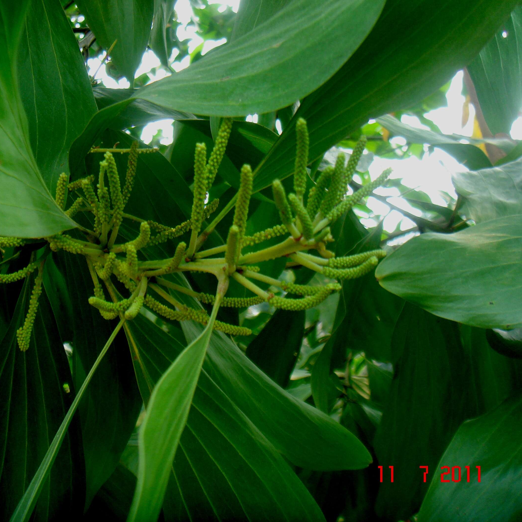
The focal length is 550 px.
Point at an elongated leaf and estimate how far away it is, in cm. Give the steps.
Pixel: (107, 380)
Opposite edges: (80, 257), (113, 470)
Size in the image = sqrt((113 - 80)^2 + (470 - 257)^2) = 216 px
Physical size: about 13.1 cm
Depth = focal length * physical size / size in the image = 550 * 13.1 / 216 = 33.4 cm
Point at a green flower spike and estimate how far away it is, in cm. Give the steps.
Pixel: (30, 314)
Opposite edges: (20, 351), (43, 263)
Size in the image = sqrt((43 - 20)^2 + (351 - 263)^2) = 91 px
Physical size: about 4.3 cm
Depth = focal length * physical size / size in the image = 550 * 4.3 / 91 = 26.0 cm
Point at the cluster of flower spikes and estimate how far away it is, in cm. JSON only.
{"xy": [187, 254], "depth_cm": 24.6}
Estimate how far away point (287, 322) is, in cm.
38.1
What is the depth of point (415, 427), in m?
0.351
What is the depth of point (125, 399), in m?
0.339
